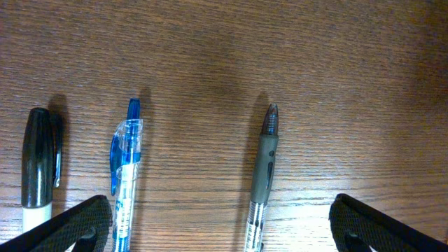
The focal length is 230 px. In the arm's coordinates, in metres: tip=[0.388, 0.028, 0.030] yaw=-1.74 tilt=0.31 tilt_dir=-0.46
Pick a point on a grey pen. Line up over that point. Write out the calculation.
Grey pen: pixel (264, 161)
Going straight down, the gripper lands at: (216, 172)
Offset right in the picture ≈ 0.027 m
Offset up in the picture ≈ 0.010 m
Picture right, in the arm's axes = (cos(yaw), sin(yaw)) = (cos(-1.74), sin(-1.74)) = (-0.168, -0.986)
Picture up, in the arm's axes = (-sin(yaw), cos(yaw)) = (0.986, -0.168)
Move = offset right × picture right + offset up × picture up = 0.027 × (-0.168, -0.986) + 0.010 × (0.986, -0.168) = (0.005, -0.028) m
Target = tip + move = (0.388, 0.028) + (0.005, -0.028) = (0.393, 0.000) m
Length of the move = √(0.005² + (-0.028)²) = 0.028 m
Already lined up (within 0.02 m)? 0.028 ≥ 0.02, so no
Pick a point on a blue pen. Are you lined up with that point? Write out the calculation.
Blue pen: pixel (127, 141)
Going straight down, the gripper lands at: (216, 172)
Offset right in the picture ≈ -0.046 m
Offset up in the picture ≈ 0.022 m
Picture right, in the arm's axes = (cos(yaw), sin(yaw)) = (cos(-1.74), sin(-1.74)) = (-0.168, -0.986)
Picture up, in the arm's axes = (-sin(yaw), cos(yaw)) = (0.986, -0.168)
Move = offset right × picture right + offset up × picture up = -0.046 × (-0.168, -0.986) + 0.022 × (0.986, -0.168) = (0.029, 0.042) m
Target = tip + move = (0.388, 0.028) + (0.029, 0.042) = (0.417, 0.070) m
Length of the move = √(0.029² + 0.042²) = 0.051 m
Lined up (within 0.02 m)? 0.051 ≥ 0.02, so no
